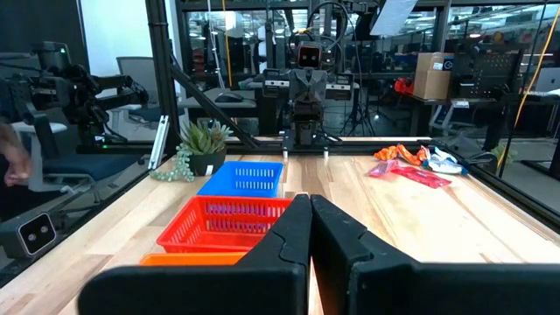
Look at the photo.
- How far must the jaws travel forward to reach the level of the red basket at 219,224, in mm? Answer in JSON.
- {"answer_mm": 264}
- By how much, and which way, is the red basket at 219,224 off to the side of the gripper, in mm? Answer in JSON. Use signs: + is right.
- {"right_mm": -110}
